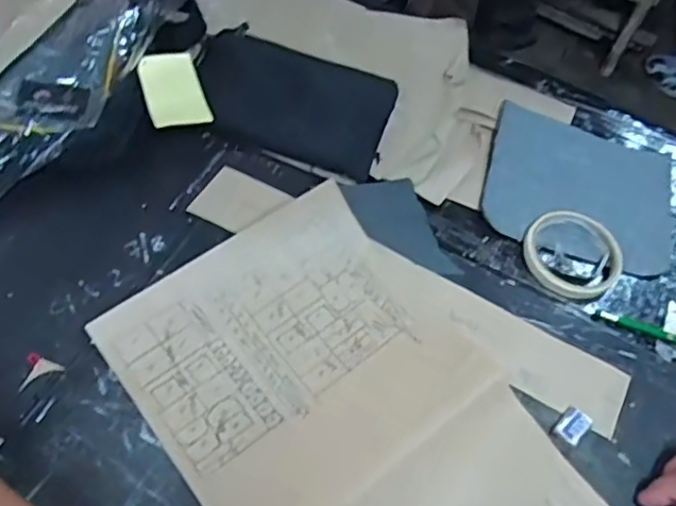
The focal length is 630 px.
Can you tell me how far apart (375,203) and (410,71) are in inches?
7.46

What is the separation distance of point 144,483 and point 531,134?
497 millimetres

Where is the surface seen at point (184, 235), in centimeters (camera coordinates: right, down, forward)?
(-13.6, -1.6, 55.9)

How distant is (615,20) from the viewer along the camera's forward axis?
172.3 centimetres

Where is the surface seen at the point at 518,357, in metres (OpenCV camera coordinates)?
(0.146, 0.085, 0.509)

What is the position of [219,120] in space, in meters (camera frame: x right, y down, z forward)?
(-0.118, -0.132, 0.627)

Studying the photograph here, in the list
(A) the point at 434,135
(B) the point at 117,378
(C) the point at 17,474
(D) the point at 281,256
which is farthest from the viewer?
(A) the point at 434,135

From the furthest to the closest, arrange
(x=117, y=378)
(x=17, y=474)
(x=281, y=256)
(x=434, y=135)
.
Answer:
(x=434, y=135)
(x=281, y=256)
(x=117, y=378)
(x=17, y=474)

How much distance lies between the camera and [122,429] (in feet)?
1.480

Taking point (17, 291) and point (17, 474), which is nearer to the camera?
point (17, 474)

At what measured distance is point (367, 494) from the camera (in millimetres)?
437

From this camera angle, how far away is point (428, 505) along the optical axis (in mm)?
439

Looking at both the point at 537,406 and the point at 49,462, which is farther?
the point at 537,406

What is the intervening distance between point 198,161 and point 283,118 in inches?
3.66

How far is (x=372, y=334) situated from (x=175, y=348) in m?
0.155

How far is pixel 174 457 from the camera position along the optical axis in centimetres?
44.3

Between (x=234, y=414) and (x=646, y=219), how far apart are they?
44.5cm

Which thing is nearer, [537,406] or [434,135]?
[537,406]

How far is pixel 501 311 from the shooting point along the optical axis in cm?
53.1

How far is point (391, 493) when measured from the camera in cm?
44.0

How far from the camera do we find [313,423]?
0.464 meters

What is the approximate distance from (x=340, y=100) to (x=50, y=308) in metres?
0.328

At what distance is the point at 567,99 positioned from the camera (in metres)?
0.715
